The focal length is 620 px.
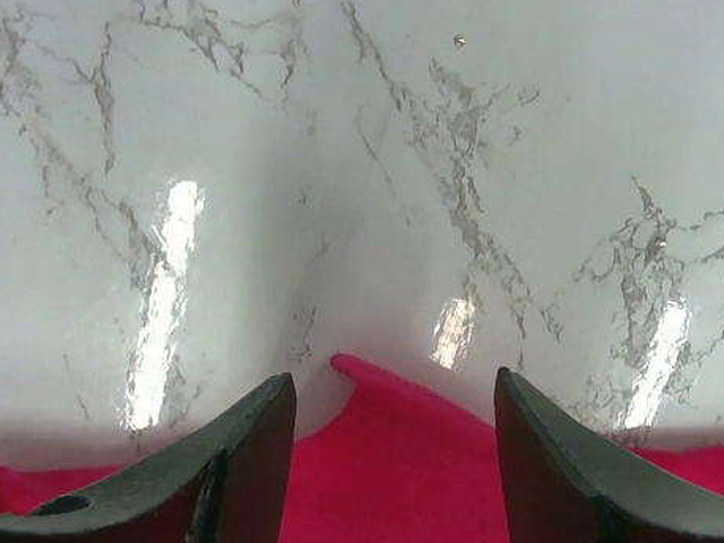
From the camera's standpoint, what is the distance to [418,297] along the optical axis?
0.624 feet

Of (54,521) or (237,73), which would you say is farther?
(237,73)

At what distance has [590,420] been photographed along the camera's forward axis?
205 mm

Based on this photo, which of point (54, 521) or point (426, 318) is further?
point (426, 318)

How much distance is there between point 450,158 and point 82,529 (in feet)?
0.483

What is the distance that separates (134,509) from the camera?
0.233ft

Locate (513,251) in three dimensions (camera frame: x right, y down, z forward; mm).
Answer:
(47, -6, 190)

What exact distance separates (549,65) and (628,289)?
7.5 cm

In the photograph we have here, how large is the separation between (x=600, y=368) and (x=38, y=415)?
6.98 inches

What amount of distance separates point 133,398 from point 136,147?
0.242 ft

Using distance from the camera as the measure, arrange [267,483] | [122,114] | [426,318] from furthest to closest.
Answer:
[426,318] → [122,114] → [267,483]

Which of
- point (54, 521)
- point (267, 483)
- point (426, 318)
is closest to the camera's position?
point (54, 521)

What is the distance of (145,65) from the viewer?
0.557 feet

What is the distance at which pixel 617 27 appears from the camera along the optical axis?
179 millimetres

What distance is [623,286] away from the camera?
0.644ft

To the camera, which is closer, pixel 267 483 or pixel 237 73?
pixel 267 483

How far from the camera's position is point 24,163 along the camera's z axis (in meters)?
0.172

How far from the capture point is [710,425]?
0.691ft

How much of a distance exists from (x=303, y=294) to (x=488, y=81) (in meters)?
0.082

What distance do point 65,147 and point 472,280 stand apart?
0.121m

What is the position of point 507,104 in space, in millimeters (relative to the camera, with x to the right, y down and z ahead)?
(42, -48, 181)

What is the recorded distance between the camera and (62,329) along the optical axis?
0.597ft

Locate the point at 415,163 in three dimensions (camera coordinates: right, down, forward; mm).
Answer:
(16, -31, 182)
